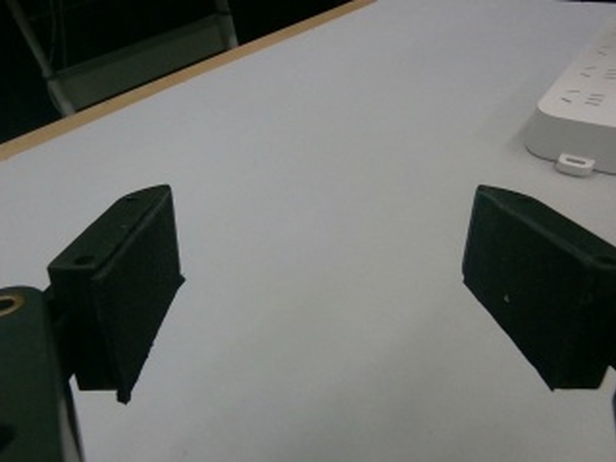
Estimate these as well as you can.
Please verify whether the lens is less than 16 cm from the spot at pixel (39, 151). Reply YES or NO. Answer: NO.
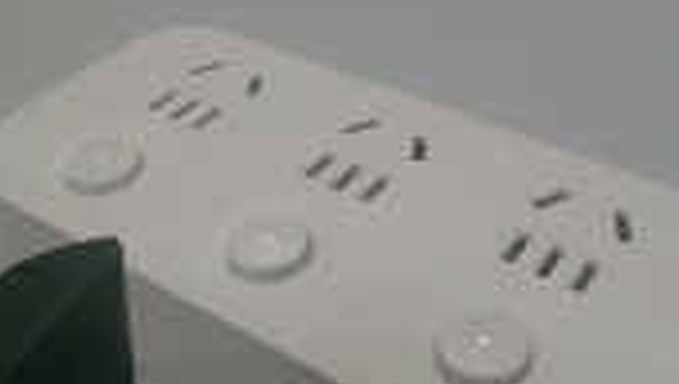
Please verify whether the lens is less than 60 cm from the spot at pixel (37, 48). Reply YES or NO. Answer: YES.
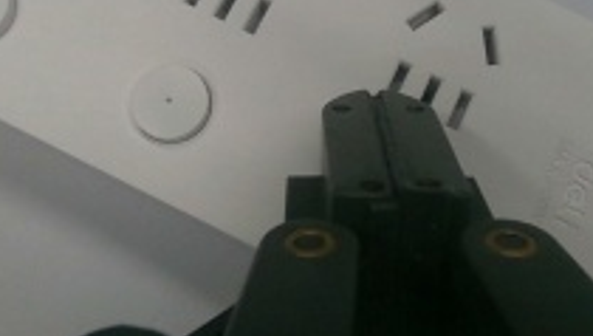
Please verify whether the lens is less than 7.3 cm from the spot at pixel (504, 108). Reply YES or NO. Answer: NO.
